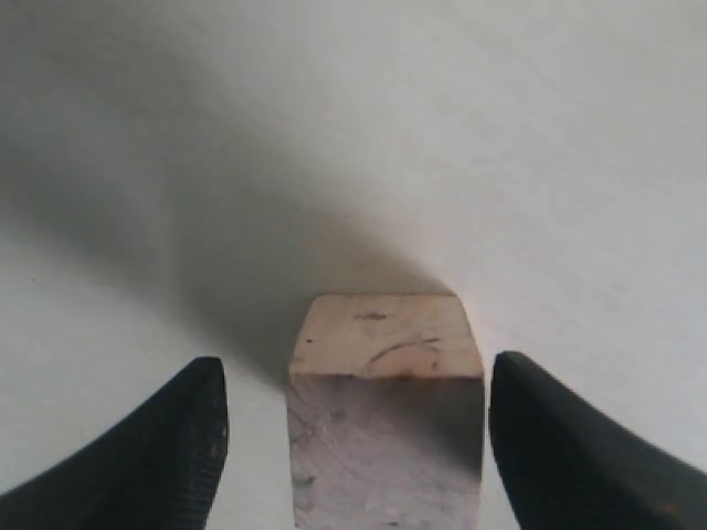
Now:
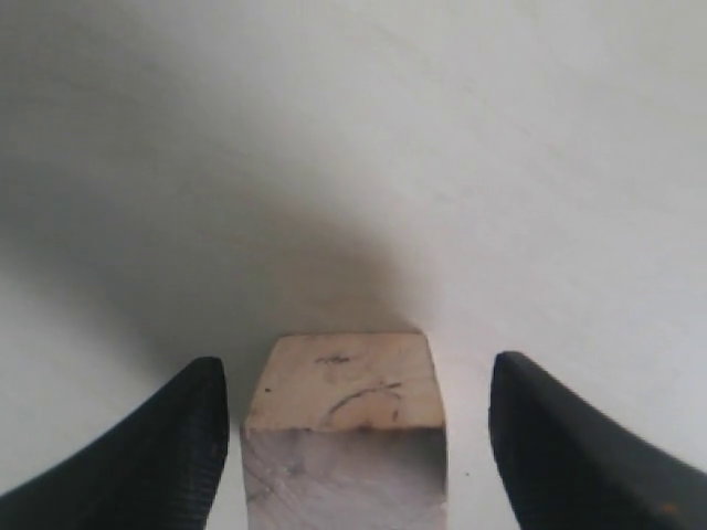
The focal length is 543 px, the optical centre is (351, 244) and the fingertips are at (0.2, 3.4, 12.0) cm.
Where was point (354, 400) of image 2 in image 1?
[394, 352]
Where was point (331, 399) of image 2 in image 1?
[372, 350]
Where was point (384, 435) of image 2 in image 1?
[423, 384]
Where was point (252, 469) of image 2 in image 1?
[296, 413]
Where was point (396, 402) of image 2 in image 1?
[434, 354]
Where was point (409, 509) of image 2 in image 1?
[446, 456]
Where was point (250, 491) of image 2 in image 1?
[293, 434]
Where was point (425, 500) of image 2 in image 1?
[462, 447]
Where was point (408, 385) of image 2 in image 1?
[445, 340]
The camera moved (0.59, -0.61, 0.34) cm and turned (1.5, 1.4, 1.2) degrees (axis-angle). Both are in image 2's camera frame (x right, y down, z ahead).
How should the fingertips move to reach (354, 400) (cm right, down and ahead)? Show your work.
Same point in image 1: (394, 352)
Lens distortion: small
With the camera's turn undone = (394, 352) rotated by (-1.5, -1.4, -1.2) degrees = (383, 366)
Disparity in y = 366 - 400 = -34 px
Pixels from centre = 366 - 244 = 122 px
Depth = (focal length × move down - pixels from centre × move ahead) / disparity = (543 × (-0.61) - 122 × 0.34) / (-34) = (-331.23 - 41.48) / (-34) = -372.71 / (-34) = 11.0 cm
Right of the camera = (x - centre x) × depth / focal length = (354 - 351) × 11.0 / 543 = 0.1 cm
Down from the camera = (y - centre y) × depth / focal length = (400 - 244) × 11.0 / 543 = 3.2 cm
Offset = (right, down, depth) - fingertips = (0.1, 3.2, 11.0) - (0.2, 3.4, 12.0) = (-0.1, -0.2, -1.0) cm
Between the fingers? yes
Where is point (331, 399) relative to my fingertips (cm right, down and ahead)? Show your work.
Same point in image 1: (372, 350)
Lens distortion: small
With the camera's turn undone = (372, 350) rotated by (-1.5, -1.4, -1.2) degrees = (361, 364)
Disparity in y = 364 - 399 = -35 px
Pixels from centre = 364 - 244 = 120 px
Depth = (focal length × move down - pixels from centre × move ahead) / disparity = (543 × (-0.61) - 120 × 0.34) / (-35) = (-331.23 - 40.8) / (-35) = -372.03 / (-35) = 10.6 cm
Right of the camera = (x - centre x) × depth / focal length = (331 - 351) × 10.6 / 543 = -0.4 cm
Down from the camera = (y - centre y) × depth / focal length = (399 - 244) × 10.6 / 543 = 3.0 cm
Offset = (right, down, depth) - fingertips = (-0.4, 3.0, 10.6) - (0.2, 3.4, 12.0) = (-0.6, -0.4, -1.4) cm
Between the fingers? yes
